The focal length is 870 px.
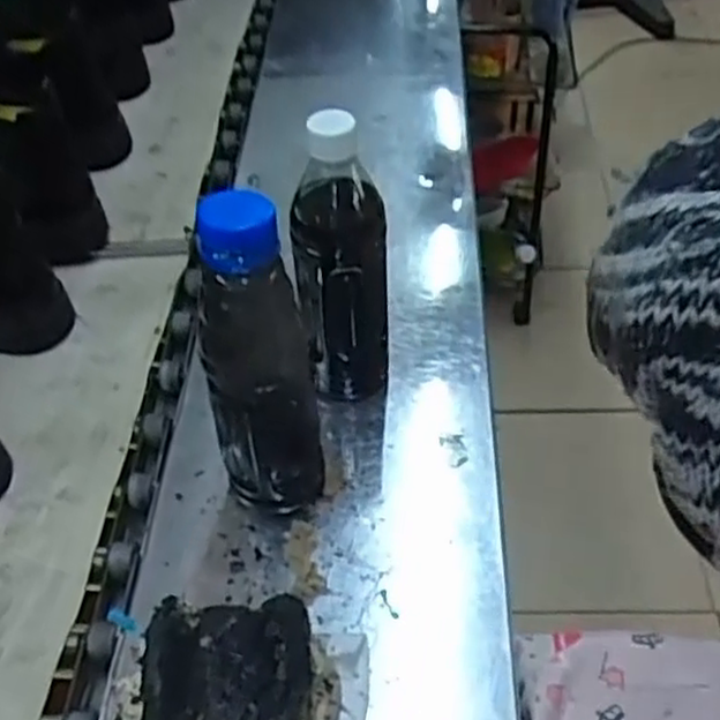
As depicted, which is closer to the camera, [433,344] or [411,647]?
[411,647]

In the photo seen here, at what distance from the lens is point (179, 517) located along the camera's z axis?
1.895 feet

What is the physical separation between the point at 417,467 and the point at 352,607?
112 mm

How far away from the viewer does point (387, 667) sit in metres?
0.497

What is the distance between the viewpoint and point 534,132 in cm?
158.2

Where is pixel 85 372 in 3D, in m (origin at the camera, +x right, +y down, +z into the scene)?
(-0.223, 0.010, 0.711)

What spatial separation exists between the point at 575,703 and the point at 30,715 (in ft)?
1.052

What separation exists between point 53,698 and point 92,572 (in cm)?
8.1

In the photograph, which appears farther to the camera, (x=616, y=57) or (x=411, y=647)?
(x=616, y=57)

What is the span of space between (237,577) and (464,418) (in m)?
0.193

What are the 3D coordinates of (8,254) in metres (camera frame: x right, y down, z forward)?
(-0.276, -0.083, 0.688)

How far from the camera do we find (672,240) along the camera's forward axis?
14.3 centimetres

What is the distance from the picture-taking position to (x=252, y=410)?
1.651 ft

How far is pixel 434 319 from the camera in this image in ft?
2.287

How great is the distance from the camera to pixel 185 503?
0.586m

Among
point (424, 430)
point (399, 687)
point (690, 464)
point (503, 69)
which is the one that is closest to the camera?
point (690, 464)

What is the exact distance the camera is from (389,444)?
2.011 ft

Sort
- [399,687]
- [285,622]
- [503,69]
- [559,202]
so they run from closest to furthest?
[285,622], [399,687], [503,69], [559,202]

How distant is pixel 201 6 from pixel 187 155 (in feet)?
1.212

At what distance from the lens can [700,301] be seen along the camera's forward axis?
0.133 metres

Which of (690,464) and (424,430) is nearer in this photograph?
(690,464)

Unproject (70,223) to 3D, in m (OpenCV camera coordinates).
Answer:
(-0.259, -0.123, 0.787)

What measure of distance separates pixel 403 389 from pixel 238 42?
65.0 centimetres
